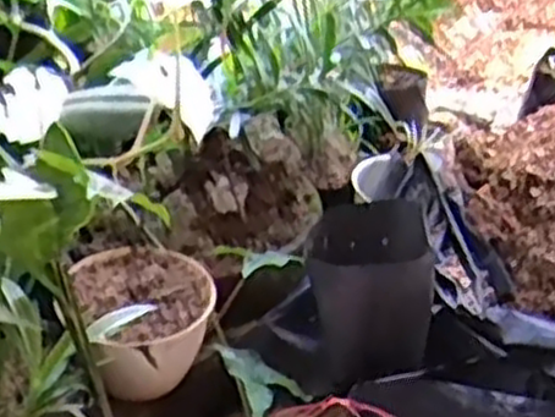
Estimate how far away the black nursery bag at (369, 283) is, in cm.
99.4
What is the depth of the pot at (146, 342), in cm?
91.6
